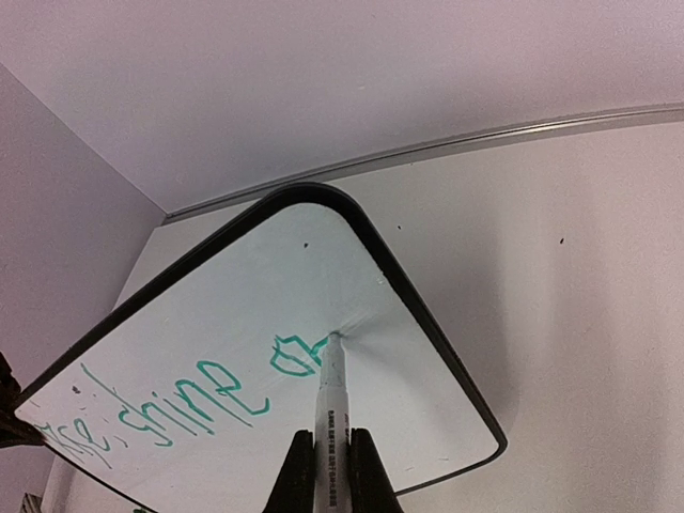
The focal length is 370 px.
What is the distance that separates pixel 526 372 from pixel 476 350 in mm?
45

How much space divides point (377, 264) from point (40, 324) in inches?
30.01

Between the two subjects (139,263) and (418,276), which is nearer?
(418,276)

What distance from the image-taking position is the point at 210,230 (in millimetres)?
626

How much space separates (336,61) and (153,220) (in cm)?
62.2

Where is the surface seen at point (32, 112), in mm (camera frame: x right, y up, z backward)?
(-645, 311, -563)

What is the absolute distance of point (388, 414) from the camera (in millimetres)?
170

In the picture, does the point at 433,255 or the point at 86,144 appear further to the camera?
the point at 86,144

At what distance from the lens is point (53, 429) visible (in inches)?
7.67

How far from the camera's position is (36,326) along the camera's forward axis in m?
0.565

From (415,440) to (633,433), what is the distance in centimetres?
15.3

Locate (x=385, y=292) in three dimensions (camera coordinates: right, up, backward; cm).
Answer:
(1.9, -1.3, -13.5)

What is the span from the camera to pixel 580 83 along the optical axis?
0.325 metres

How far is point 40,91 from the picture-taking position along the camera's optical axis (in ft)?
1.797

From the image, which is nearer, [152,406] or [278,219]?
[278,219]

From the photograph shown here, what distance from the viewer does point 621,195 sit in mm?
256

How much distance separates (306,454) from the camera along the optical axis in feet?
0.259
